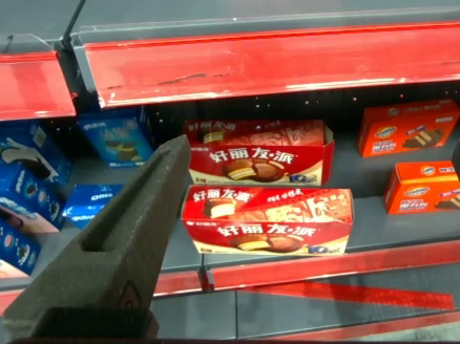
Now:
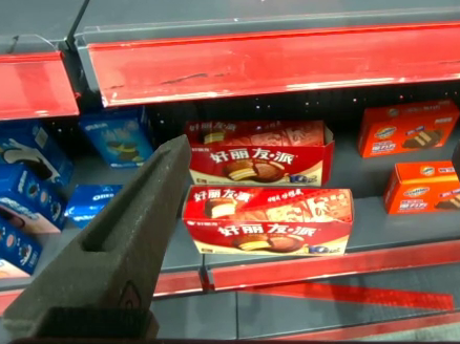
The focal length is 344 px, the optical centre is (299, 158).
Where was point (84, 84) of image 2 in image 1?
[81, 84]
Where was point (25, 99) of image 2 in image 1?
[22, 99]
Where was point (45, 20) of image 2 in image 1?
[41, 19]
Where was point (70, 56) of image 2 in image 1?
[66, 56]
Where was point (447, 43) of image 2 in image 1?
[449, 43]
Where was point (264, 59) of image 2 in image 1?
[263, 59]
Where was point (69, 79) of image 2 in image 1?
[66, 79]
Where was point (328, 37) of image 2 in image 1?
[328, 36]
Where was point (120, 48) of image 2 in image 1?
[117, 48]
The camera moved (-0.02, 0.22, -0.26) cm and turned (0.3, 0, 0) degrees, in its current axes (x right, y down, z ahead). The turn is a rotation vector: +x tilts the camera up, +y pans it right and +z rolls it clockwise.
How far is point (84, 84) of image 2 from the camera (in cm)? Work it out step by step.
Match in image 1: (81, 84)
Lens distortion: small
Corrected for the turn = (81, 84) rotated by (-0.3, 0, 0) degrees = (81, 86)
Shift in x = 81 − 84 = -3 px, too small to triangulate
Depth by eye ≈ 23.6 cm
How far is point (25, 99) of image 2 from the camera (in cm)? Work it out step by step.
Match in image 1: (22, 99)
Lens distortion: small
Corrected for the turn = (22, 99) rotated by (-0.3, 0, 0) degrees = (22, 101)
Shift in x = 22 − 25 = -3 px, too small to triangulate
Depth by eye ≈ 23.2 cm
